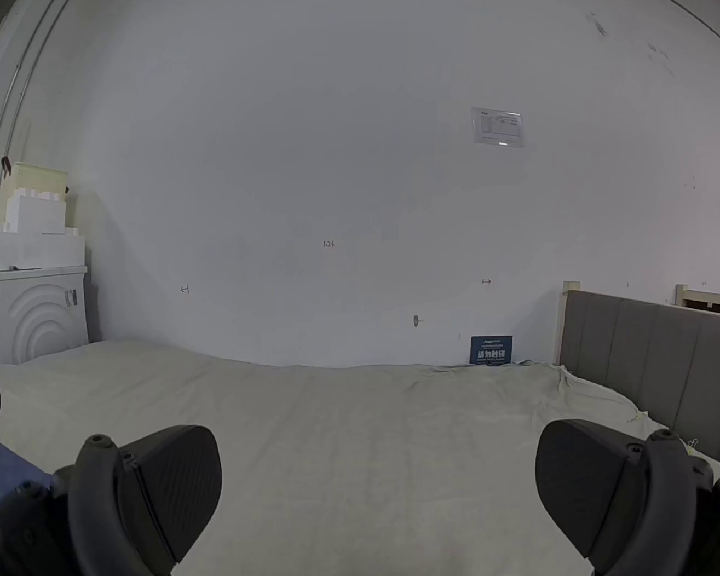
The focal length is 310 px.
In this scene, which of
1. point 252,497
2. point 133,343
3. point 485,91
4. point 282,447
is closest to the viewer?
point 252,497

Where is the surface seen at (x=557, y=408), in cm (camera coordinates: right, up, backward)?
(51.1, -32.5, -67.2)

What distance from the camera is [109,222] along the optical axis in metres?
1.25

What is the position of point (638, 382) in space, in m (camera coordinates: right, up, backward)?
(0.714, -0.256, -0.564)

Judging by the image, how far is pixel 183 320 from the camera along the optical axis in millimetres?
1242

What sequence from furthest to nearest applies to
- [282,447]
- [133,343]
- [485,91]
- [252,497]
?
[133,343] → [485,91] → [282,447] → [252,497]

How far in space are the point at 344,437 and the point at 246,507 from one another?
0.933 feet

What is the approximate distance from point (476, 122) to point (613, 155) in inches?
27.85

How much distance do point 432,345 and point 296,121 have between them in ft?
3.44

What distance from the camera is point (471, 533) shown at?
351 millimetres

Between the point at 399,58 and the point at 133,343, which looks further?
the point at 133,343

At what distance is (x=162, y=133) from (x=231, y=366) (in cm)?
112.9

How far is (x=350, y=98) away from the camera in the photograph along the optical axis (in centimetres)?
111.1

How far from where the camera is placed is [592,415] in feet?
1.95

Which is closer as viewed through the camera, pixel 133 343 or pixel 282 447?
pixel 282 447

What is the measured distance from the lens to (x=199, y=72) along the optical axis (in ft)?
3.75

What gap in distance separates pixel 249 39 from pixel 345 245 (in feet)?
3.69

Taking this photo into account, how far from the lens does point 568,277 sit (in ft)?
3.62

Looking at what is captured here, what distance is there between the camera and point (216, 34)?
111.6 cm

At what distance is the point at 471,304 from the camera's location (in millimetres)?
1145

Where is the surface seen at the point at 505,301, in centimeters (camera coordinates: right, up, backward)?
(56.8, -5.8, -113.4)

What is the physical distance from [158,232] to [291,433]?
3.644ft

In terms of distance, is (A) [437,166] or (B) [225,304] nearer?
(A) [437,166]
